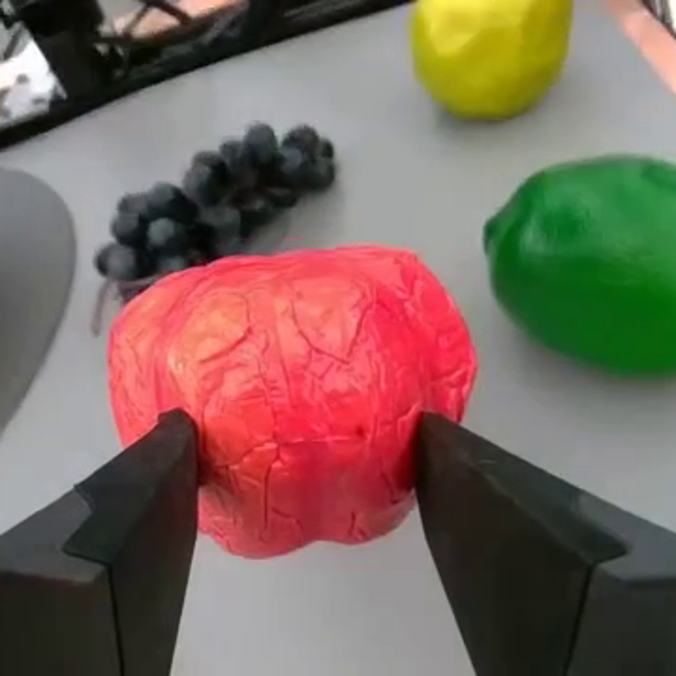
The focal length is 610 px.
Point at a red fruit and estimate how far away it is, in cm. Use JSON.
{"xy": [291, 417], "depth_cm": 9.8}
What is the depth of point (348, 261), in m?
0.126
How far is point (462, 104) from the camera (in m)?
0.303
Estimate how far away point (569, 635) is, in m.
0.062
